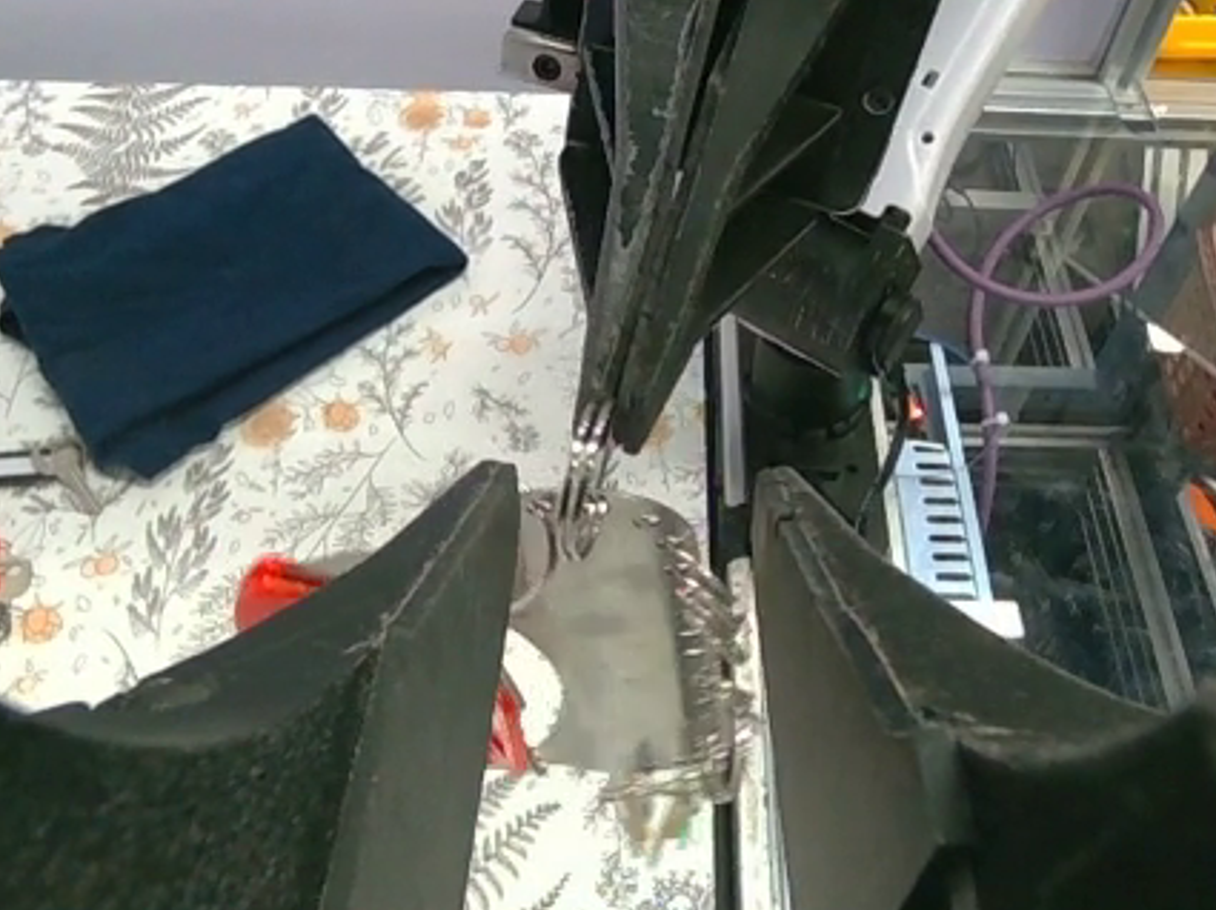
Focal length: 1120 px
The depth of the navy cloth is 61.3 centimeters.
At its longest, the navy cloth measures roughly 21.7 centimeters.
